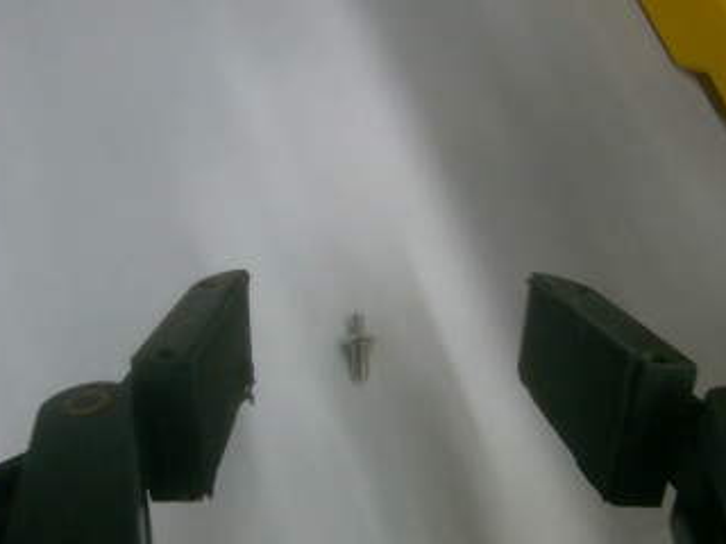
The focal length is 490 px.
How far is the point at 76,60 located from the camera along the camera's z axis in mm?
152

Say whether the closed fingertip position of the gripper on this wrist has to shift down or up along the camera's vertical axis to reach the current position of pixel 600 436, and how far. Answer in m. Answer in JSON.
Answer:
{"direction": "down", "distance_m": 0.019}

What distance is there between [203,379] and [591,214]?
129 millimetres

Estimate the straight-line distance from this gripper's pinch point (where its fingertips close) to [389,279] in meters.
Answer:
0.032

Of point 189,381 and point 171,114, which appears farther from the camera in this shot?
point 171,114

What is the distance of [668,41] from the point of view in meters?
0.164

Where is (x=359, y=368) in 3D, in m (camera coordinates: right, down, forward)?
(-0.001, 0.027, 0.138)

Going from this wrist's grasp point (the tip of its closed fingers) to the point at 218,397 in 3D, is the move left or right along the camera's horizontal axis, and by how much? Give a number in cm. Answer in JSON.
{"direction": "left", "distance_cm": 2.7}

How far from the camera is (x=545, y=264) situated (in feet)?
0.490

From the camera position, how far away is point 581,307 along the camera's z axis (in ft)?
0.280

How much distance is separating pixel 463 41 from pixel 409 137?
0.129 ft

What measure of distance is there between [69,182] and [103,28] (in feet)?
0.176

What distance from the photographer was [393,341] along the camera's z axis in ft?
0.462

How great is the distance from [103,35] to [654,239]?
0.185m

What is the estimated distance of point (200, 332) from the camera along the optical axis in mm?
74

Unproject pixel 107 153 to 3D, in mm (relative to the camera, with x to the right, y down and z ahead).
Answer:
(-78, -36, 147)

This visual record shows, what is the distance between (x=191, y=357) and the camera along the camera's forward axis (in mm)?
68

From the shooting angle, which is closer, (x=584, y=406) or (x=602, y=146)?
(x=584, y=406)

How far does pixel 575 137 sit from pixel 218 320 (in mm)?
130

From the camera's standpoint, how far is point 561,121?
0.160m

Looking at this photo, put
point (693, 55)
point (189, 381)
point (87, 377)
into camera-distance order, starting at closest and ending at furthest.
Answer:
point (189, 381) < point (87, 377) < point (693, 55)

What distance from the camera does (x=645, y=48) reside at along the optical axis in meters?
0.167

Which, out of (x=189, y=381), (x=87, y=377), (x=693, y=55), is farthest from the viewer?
(x=693, y=55)

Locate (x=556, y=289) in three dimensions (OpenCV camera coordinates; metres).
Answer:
(0.036, 0.003, 0.093)

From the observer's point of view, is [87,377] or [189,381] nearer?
[189,381]

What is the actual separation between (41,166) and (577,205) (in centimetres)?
16.3

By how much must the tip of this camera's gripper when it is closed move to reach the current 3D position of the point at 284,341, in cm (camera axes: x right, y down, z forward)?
(-2.6, 1.3, 2.6)
